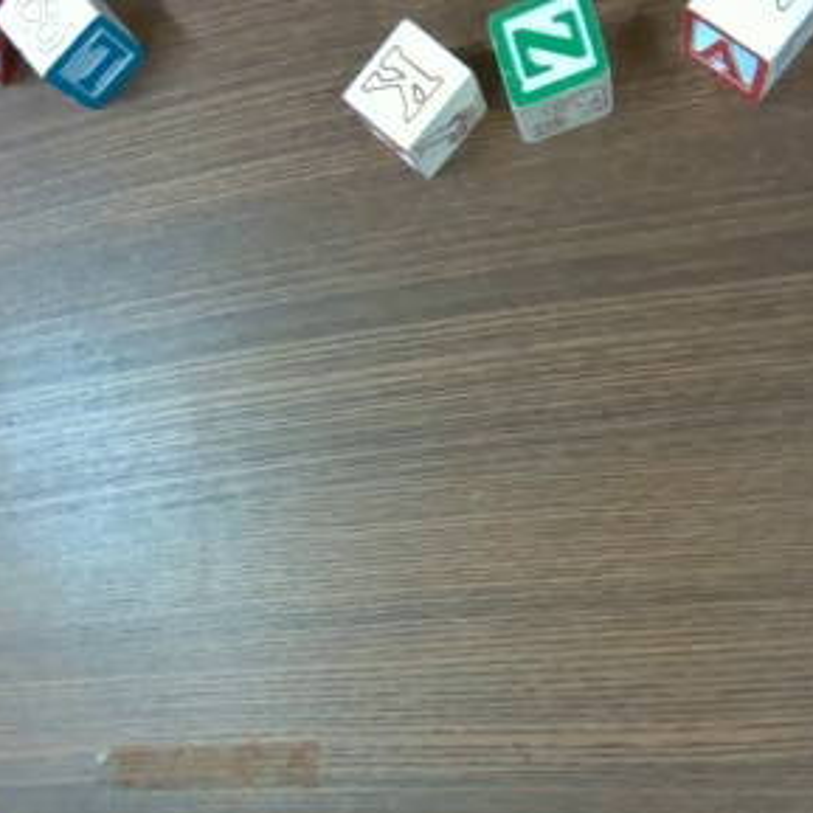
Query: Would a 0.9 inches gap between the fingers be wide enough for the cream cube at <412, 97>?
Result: No.
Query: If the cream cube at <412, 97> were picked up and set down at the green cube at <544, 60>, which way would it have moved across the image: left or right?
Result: Right.
